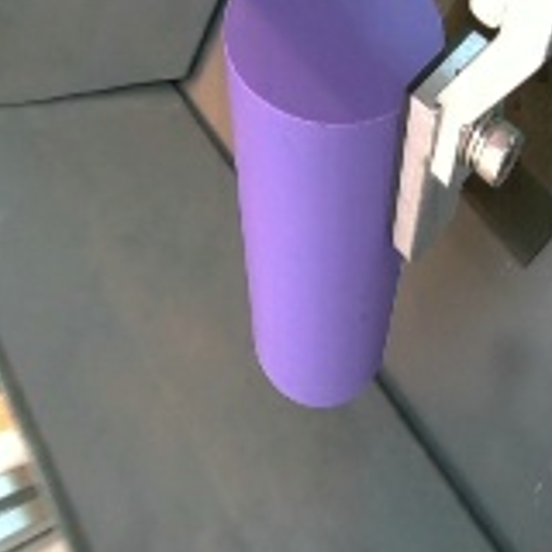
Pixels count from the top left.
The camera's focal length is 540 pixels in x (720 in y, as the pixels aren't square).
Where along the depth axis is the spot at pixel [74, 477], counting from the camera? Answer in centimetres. Close to 37.0 centimetres.
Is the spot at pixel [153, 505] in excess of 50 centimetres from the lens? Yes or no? no
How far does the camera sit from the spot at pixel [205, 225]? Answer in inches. The camera is 16.9 inches from the spot at pixel [205, 225].
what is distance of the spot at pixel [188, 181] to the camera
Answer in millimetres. The depth is 446 millimetres.
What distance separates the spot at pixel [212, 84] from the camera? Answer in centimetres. Approximately 46.3 centimetres.
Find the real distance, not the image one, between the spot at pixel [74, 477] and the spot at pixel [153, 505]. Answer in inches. It's about 2.2 inches.
